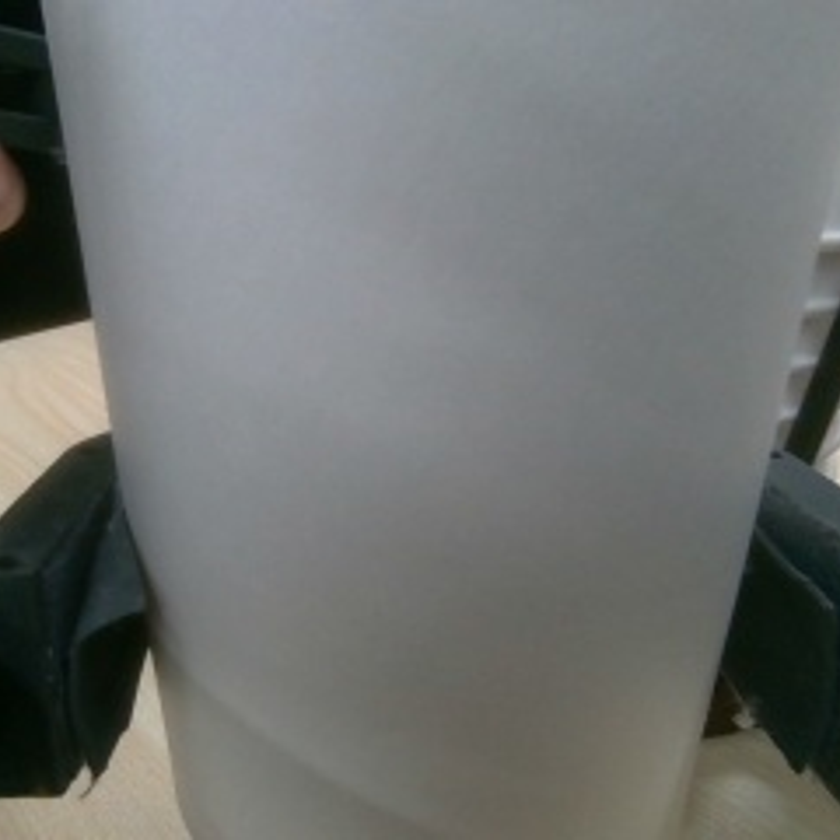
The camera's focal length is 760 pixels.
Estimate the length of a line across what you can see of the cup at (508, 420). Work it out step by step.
Physical size ~ 5.0 cm
Edge pixels: (113, 420), (771, 420)
Size in pixels = 771 - 113 = 658 px
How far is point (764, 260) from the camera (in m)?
0.047
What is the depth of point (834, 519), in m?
0.063
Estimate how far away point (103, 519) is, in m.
0.069
